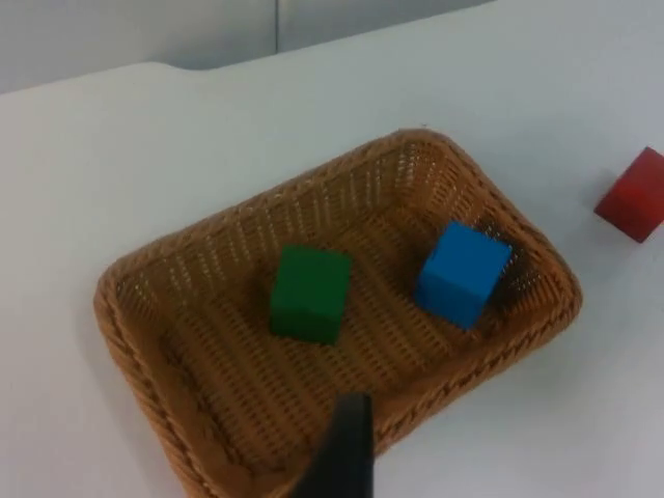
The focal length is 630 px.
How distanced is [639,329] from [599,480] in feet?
0.424

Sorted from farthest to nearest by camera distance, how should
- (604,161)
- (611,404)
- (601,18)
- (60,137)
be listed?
(601,18) → (604,161) → (60,137) → (611,404)

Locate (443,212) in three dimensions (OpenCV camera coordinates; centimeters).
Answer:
(8.6, -3.9, 51.3)

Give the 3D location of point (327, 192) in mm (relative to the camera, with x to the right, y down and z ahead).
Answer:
(-7, -52, 480)

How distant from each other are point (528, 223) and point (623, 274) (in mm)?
120

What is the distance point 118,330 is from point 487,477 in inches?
10.23

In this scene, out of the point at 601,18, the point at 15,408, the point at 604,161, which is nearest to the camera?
the point at 15,408

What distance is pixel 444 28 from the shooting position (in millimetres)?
663

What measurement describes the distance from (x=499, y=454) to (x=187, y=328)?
235 mm

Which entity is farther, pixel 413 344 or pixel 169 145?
pixel 169 145

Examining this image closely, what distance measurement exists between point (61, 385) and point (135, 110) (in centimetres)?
25.5

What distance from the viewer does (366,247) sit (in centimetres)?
50.5

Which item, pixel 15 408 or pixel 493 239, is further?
pixel 493 239

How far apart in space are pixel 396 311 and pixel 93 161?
0.283 m

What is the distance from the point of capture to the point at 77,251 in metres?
0.491

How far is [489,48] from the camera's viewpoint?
2.144 ft

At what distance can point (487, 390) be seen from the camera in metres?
0.463

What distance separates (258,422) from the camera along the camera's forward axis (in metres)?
0.425

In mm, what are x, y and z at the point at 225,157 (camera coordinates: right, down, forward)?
(-96, -90, 551)

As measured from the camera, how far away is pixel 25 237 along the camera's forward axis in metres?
0.494

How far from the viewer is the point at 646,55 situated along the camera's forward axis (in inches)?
26.40

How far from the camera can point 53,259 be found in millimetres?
486

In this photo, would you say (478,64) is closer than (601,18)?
Yes
